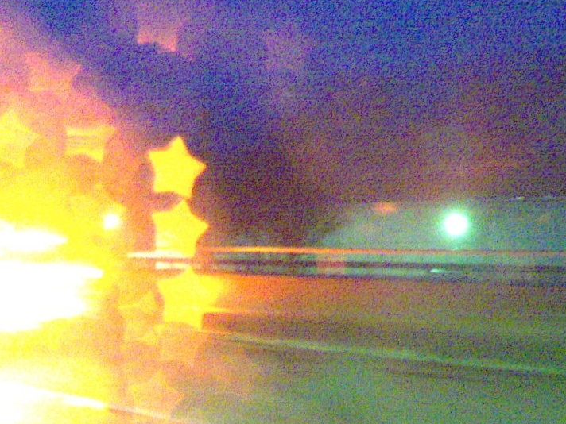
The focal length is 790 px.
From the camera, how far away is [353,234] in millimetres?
65585

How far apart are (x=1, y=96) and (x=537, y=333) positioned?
624 inches

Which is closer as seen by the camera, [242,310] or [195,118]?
[242,310]

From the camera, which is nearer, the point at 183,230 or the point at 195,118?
the point at 195,118

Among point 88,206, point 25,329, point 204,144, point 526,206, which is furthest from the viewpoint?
point 526,206

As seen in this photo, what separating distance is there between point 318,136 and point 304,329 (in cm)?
3272

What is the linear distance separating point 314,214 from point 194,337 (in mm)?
32465

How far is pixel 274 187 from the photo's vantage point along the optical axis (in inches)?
1592

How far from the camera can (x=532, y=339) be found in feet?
26.0

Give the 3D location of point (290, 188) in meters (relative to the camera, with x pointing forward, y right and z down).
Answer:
(43.01, 0.35, -1.25)

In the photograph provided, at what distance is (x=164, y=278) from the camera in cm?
1097

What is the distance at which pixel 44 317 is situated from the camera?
28.8 feet

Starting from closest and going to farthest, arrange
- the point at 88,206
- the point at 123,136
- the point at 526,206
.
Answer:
1. the point at 123,136
2. the point at 88,206
3. the point at 526,206

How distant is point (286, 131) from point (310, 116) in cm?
184

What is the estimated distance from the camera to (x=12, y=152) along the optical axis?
66676mm

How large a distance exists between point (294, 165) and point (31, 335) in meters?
33.0

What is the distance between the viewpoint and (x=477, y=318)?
27.2 ft

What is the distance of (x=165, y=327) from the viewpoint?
10.7 metres

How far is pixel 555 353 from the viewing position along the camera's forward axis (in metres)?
7.81

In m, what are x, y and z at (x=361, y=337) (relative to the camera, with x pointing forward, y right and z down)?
(8.97, 0.86, 1.36)

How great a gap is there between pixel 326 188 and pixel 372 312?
118 ft

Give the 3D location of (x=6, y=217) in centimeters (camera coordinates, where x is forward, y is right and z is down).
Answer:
(6401, -2294, 49)

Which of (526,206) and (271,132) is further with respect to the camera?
(526,206)
